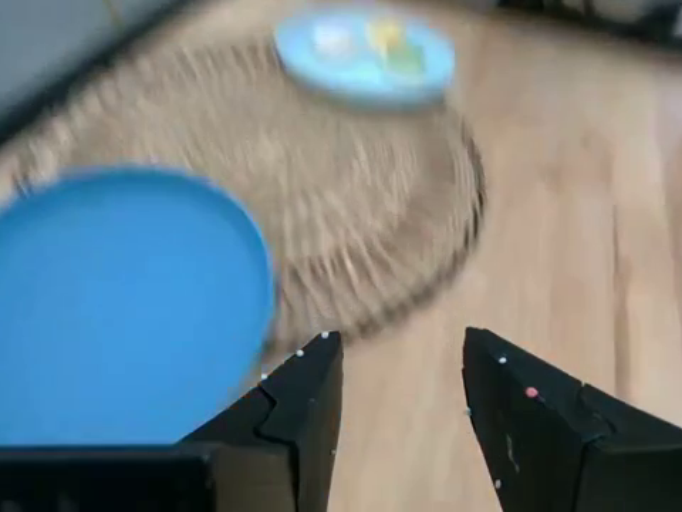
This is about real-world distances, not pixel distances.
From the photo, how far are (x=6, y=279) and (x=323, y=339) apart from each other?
0.268m

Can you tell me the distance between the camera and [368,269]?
1.066 ft

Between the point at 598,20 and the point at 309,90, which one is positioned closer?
the point at 309,90

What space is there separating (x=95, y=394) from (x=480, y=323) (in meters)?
0.238

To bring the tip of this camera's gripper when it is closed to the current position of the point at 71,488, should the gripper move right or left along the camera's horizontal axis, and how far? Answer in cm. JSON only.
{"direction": "left", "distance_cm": 3.5}

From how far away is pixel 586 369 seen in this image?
0.969ft

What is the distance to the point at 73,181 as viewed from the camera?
0.307m

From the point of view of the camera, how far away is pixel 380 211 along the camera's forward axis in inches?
14.12

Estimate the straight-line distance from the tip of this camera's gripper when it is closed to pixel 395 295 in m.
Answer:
0.207

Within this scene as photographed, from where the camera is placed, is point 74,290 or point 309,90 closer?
point 74,290

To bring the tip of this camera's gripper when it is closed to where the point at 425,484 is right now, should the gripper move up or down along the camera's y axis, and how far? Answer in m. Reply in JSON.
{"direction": "down", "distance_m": 0.105}

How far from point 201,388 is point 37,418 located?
0.261ft

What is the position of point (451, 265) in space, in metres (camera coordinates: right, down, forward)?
(0.081, 0.007, 0.335)

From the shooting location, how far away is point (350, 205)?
0.361 meters

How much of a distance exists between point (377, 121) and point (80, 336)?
297mm

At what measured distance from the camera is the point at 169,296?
0.291m

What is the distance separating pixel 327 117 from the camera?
42.5 centimetres

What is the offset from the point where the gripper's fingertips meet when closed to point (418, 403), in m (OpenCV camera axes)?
(0.033, 0.068, 0.166)

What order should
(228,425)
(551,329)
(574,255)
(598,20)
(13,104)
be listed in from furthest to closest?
(598,20) > (13,104) > (574,255) > (551,329) > (228,425)

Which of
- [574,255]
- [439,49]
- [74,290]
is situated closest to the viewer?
[74,290]

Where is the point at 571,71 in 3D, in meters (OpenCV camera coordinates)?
(0.265, -0.211, 0.517)

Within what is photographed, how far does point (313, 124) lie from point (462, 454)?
0.296m

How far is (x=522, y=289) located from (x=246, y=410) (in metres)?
0.301

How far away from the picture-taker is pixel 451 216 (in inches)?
14.25

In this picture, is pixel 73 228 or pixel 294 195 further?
pixel 294 195

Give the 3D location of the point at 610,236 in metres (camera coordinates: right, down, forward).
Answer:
(0.221, -0.016, 0.367)

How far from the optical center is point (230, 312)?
0.281 meters
